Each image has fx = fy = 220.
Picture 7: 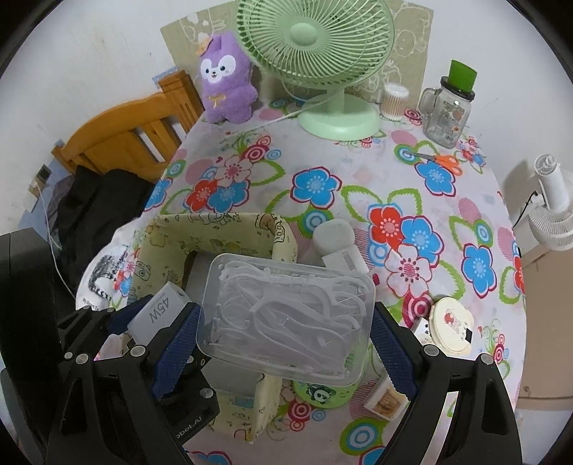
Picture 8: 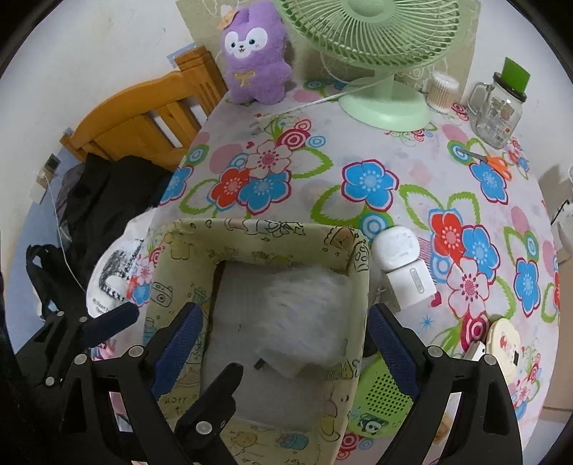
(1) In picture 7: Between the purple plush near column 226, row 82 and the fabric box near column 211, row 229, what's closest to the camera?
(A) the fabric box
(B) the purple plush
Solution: A
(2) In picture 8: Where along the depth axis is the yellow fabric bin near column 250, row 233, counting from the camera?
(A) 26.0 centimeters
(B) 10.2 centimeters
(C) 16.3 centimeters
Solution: C
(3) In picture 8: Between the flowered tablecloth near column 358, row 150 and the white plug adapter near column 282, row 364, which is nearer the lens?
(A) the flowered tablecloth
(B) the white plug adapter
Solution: B
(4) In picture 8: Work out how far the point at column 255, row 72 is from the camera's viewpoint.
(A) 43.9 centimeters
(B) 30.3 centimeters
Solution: B
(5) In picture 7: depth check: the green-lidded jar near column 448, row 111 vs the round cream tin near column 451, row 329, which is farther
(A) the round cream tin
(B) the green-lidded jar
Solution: B
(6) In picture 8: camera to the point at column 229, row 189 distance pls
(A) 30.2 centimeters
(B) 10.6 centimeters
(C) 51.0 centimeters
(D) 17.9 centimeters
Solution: A
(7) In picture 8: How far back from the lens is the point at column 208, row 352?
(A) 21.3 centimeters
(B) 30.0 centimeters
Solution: A
